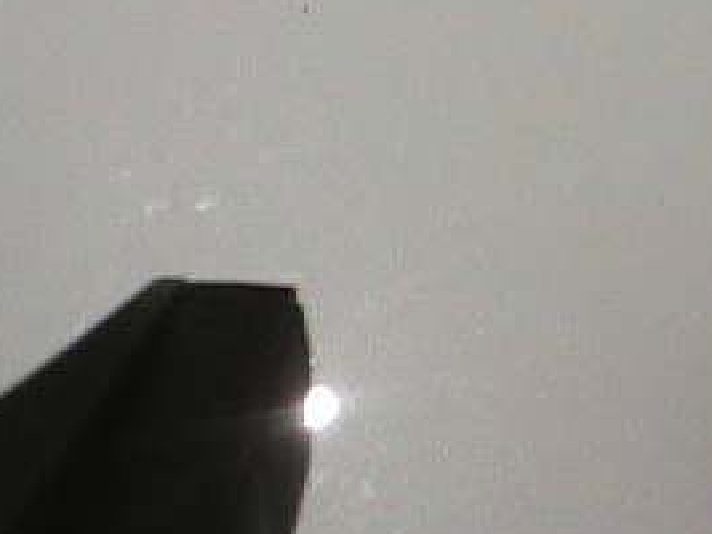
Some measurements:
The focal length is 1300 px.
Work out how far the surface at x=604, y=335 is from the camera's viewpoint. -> It's about 445 mm away.
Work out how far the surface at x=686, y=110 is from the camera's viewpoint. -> It's about 482 mm away.
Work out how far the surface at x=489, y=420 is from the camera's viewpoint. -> It's about 441 mm away.
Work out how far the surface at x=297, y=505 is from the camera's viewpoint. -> It's about 122 mm away.
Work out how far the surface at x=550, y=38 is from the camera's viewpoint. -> It's about 514 mm away.
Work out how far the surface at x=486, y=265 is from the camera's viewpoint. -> It's about 469 mm away.
